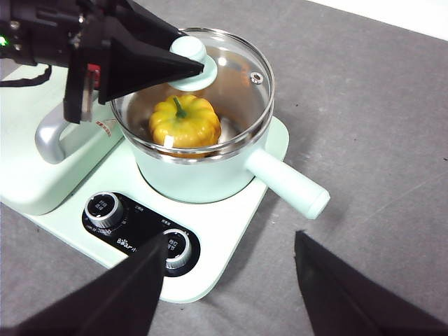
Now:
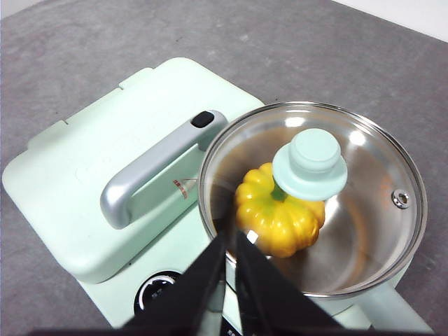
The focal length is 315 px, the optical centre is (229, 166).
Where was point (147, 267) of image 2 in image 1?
[87, 192]
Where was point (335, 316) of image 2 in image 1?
[238, 193]
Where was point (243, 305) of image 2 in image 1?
on the gripper
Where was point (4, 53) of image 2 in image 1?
out of view
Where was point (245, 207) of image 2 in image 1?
[158, 129]
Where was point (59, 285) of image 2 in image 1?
[10, 236]
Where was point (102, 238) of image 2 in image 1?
[43, 173]
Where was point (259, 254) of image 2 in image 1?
on the gripper
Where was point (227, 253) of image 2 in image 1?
[146, 147]
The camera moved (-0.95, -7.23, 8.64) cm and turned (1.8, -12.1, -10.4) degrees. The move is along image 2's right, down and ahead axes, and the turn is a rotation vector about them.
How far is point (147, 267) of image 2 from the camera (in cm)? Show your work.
In image 1: (87, 192)
Lens distortion: small
Without the rotation = (87, 192) rotated by (-1.8, 12.1, 10.4) degrees = (158, 181)
Disparity in y = 181 - 267 = -86 px
Pixels from centre = 181 - 166 = 15 px
Depth = (focal length * move down - pixels from centre * move ahead) / disparity = (315 * (-7.23) - 15 * 8.64) / (-86) = (-2277.45 - 129.6) / (-86) = -2407.05 / (-86) = 28.0 cm
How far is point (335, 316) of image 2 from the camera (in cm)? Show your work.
In image 1: (238, 193)
Lens distortion: small
Without the rotation = (238, 193) rotated by (-1.8, 12.1, 10.4) degrees = (300, 211)
Disparity in y = 211 - 316 = -105 px
Pixels from centre = 211 - 166 = 45 px
Depth = (focal length * move down - pixels from centre * move ahead) / disparity = (315 * (-7.23) - 45 * 8.64) / (-105) = (-2277.45 - 388.8) / (-105) = -2666.25 / (-105) = 25.4 cm
